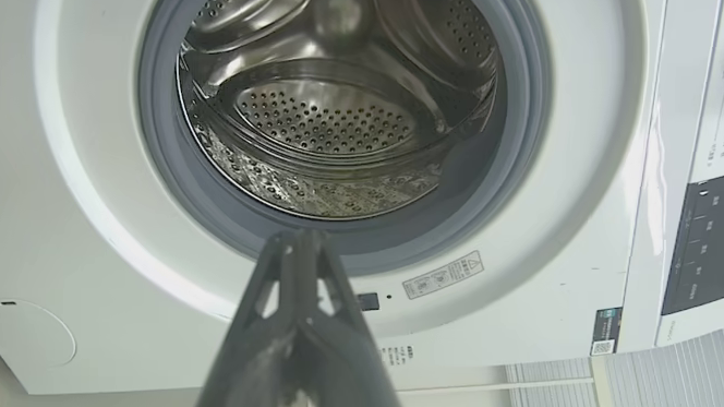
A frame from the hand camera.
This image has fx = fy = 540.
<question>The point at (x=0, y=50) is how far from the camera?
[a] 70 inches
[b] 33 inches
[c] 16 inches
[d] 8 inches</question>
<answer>c</answer>
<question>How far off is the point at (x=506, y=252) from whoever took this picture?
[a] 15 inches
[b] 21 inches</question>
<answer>b</answer>
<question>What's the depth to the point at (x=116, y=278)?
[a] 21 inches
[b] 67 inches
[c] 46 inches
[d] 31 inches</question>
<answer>a</answer>
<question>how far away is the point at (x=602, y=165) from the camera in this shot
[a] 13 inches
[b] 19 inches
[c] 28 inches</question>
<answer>b</answer>
